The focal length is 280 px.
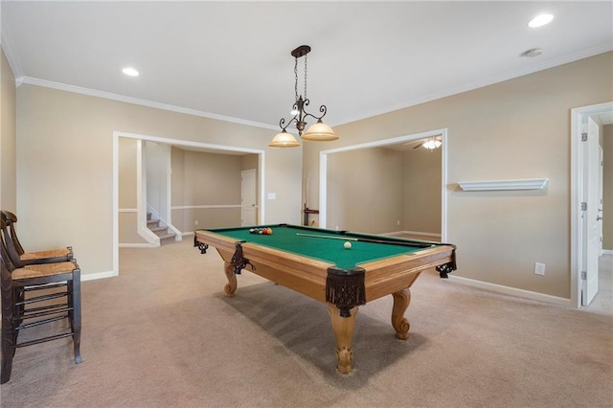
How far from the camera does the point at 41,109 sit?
342cm

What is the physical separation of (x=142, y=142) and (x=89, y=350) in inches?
211

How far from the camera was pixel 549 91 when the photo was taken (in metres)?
2.95

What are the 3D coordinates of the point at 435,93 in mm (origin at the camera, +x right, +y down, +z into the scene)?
(1744, -1498, 3775)

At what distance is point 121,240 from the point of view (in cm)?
637

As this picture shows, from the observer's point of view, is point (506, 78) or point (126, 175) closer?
point (506, 78)

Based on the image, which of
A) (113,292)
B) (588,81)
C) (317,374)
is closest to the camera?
(317,374)

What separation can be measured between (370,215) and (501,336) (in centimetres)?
516

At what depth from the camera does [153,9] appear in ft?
6.86

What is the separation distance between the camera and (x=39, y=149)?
3396 mm

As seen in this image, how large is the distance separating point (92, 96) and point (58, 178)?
3.86 feet

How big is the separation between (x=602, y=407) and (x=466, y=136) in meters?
2.88

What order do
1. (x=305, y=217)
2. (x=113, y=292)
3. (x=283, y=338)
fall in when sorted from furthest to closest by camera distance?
(x=305, y=217), (x=113, y=292), (x=283, y=338)

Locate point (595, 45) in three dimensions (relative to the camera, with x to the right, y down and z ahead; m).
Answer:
(2.70, -1.48, 2.61)

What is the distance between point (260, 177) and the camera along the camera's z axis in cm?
550

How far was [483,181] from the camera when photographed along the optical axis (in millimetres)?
3371

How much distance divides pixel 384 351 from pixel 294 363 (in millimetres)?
660

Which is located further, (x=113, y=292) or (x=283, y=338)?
(x=113, y=292)

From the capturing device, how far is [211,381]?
168 centimetres

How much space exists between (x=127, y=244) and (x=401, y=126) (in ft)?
20.6

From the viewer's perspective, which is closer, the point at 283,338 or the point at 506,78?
the point at 283,338

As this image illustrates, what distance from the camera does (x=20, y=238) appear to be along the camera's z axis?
3.31 m

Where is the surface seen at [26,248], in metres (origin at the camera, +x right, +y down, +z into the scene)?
(-3.36, 0.53, 3.34)
